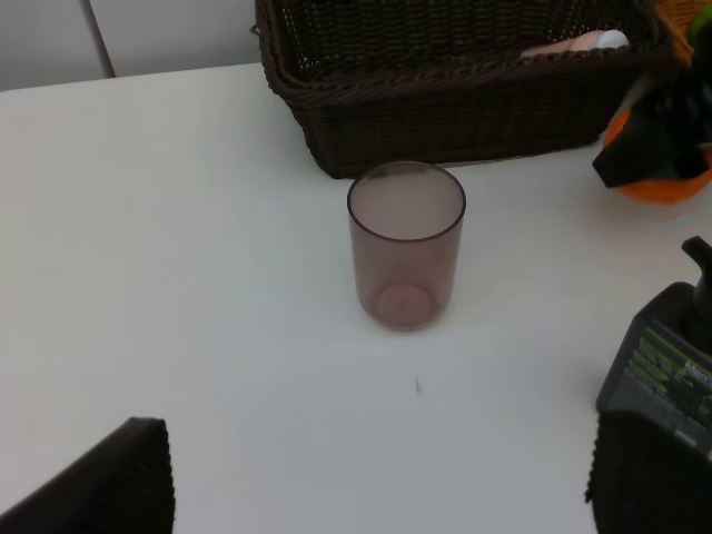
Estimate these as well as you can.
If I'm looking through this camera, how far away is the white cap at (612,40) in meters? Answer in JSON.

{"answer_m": 0.512}

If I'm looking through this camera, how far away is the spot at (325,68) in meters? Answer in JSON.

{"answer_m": 0.646}

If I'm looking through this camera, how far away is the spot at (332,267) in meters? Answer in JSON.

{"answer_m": 0.496}

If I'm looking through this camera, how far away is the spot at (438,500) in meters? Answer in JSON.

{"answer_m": 0.382}

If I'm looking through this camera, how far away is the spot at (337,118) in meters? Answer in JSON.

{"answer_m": 0.489}

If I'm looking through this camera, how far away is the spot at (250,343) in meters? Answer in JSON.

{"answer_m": 0.455}

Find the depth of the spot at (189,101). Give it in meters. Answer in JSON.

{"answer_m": 0.632}

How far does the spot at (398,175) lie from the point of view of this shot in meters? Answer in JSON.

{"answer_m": 0.415}

